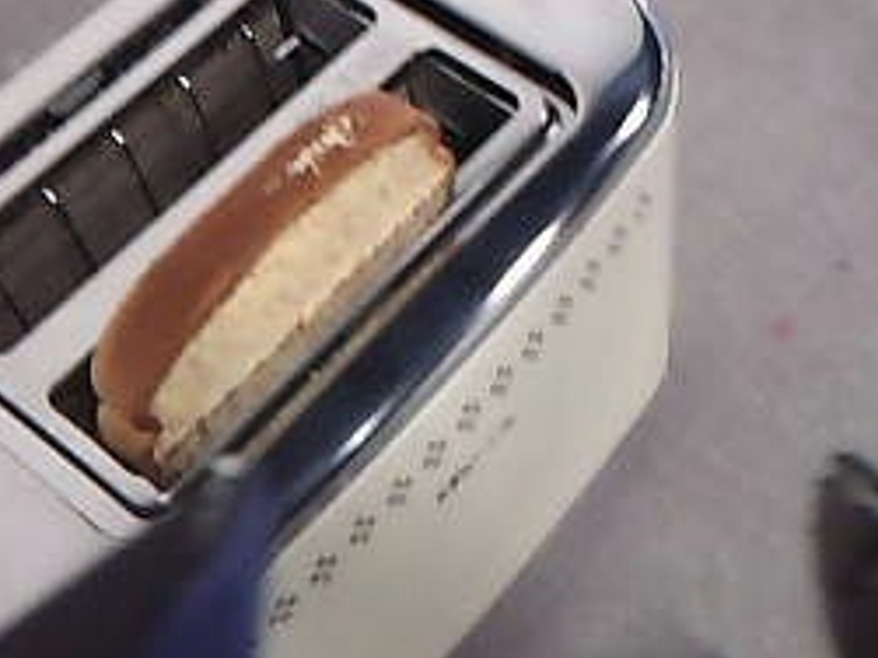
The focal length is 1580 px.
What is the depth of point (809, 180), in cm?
63.3
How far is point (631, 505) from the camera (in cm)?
55.5
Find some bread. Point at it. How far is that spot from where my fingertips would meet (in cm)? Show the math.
Where the fingertips would meet: at (542, 511), depth ≈ 13.3 cm
Bread: at (313, 225), depth ≈ 36.8 cm
Ahead = object depth − fingertip depth = 36.8 − 13.3 = 23.5 cm
Right of the fingertips ≈ -5.3 cm
Down from the fingertips ≈ -1.9 cm
Straight-line distance = √(ahead² + right² + down²) = √(23.5² + (-5.3)² + (-1.9)²) = 24.2 cm
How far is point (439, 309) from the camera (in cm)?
39.6
